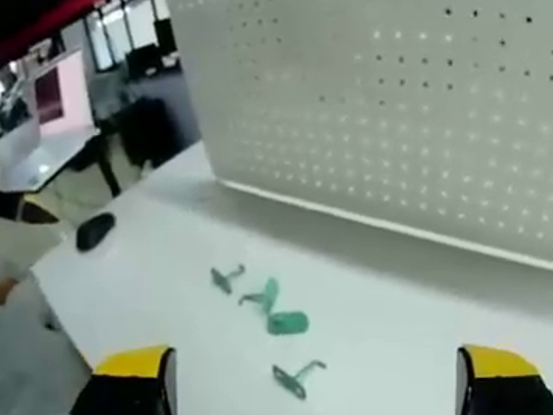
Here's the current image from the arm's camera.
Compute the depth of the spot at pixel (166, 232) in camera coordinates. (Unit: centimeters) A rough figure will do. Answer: 54 cm
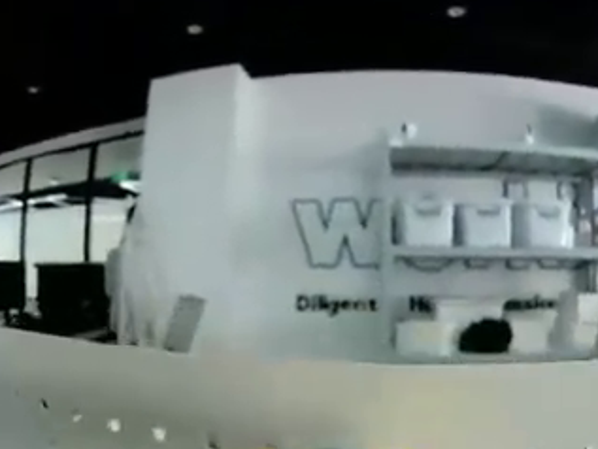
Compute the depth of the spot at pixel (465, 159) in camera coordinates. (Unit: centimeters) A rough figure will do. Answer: 221 cm
